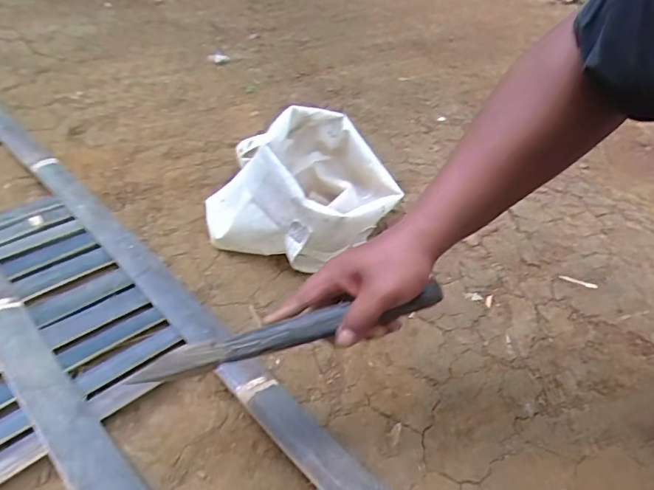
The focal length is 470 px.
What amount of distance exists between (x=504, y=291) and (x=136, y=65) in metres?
0.951

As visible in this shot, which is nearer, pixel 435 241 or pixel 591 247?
pixel 435 241

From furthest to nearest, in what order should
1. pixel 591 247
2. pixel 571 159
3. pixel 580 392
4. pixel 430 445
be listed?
1. pixel 591 247
2. pixel 580 392
3. pixel 430 445
4. pixel 571 159

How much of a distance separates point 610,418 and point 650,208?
47.0 centimetres

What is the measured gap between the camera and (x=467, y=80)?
1171mm

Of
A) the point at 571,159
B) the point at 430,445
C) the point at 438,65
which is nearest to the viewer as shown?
the point at 571,159

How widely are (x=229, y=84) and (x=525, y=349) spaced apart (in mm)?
826

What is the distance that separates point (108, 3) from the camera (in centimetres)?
133.7

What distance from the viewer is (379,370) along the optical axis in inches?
21.25

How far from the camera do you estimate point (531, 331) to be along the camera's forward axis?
0.593m

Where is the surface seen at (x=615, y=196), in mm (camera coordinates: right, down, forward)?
(513, -86, 840)

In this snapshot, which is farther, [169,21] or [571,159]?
[169,21]

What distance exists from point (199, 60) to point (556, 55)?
38.21 inches

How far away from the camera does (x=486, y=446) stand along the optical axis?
0.478 metres

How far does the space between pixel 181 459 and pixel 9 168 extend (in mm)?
576

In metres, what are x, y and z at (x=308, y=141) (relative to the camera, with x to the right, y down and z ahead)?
(-0.027, -0.156, 0.707)

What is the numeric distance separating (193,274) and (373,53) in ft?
3.014

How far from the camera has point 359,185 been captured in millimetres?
721

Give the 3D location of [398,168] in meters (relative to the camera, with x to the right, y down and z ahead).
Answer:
(0.127, -0.136, 0.839)

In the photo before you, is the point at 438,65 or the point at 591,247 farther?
the point at 438,65

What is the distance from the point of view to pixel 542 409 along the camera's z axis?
1.703ft

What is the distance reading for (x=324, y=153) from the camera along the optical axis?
730mm

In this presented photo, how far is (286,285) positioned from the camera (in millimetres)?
624
